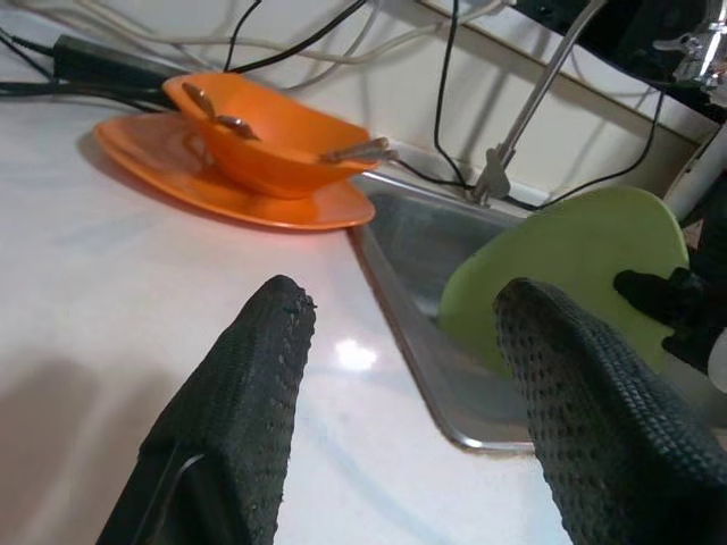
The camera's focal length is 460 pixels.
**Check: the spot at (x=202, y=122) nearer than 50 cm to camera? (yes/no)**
yes

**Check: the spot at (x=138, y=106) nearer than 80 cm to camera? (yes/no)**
yes

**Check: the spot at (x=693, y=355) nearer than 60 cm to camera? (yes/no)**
yes

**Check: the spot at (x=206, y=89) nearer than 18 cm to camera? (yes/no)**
no

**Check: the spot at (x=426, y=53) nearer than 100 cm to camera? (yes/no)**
yes

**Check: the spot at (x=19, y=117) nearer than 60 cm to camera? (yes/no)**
yes

